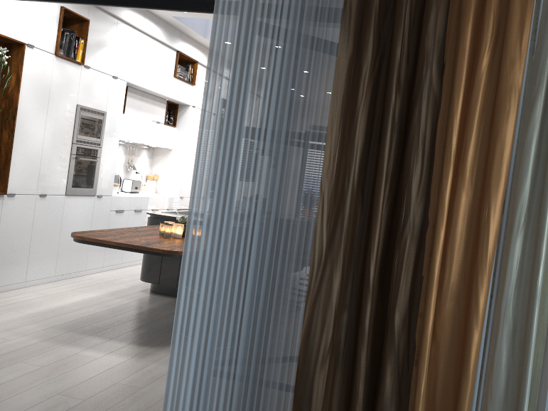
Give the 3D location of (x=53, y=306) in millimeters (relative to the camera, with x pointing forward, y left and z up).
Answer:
(5965, 2026, -924)

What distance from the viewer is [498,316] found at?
2.11 meters

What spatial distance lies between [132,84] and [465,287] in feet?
22.3

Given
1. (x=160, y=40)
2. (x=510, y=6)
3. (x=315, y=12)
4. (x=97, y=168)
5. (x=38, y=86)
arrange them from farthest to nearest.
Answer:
1. (x=160, y=40)
2. (x=97, y=168)
3. (x=38, y=86)
4. (x=315, y=12)
5. (x=510, y=6)

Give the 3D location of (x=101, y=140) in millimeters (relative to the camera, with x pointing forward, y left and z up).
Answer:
(7537, 2032, 770)

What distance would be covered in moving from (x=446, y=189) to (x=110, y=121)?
6225 millimetres

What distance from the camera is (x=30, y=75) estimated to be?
244 inches

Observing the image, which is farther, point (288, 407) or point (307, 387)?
point (288, 407)

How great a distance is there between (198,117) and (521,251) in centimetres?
851

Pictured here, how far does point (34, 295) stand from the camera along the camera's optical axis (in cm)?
630

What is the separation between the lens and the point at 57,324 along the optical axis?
17.6ft

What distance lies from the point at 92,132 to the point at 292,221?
5773 mm

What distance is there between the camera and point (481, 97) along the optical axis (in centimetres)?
211

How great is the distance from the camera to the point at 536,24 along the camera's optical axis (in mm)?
2090

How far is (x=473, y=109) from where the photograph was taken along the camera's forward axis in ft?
6.91

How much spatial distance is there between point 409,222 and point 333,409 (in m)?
0.70

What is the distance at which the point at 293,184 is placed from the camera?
2344 mm

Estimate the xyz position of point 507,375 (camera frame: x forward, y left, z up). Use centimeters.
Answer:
(210, -79, -57)

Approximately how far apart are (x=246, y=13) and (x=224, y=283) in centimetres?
103

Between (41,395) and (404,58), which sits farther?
(41,395)

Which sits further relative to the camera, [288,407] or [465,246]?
[288,407]

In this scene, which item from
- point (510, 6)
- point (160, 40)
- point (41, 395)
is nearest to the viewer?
point (510, 6)

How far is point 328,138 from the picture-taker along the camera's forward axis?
215 cm
